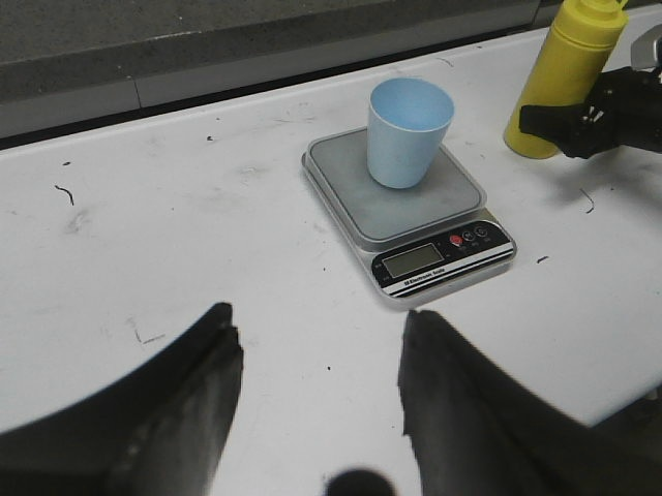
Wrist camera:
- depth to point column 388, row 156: 45.2 cm.
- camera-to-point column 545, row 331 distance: 44.4 cm.
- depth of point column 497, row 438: 7.4 cm.
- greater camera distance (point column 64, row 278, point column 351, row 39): Point column 351, row 39.
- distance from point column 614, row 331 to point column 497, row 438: 44.2 cm.
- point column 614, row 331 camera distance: 45.0 cm.
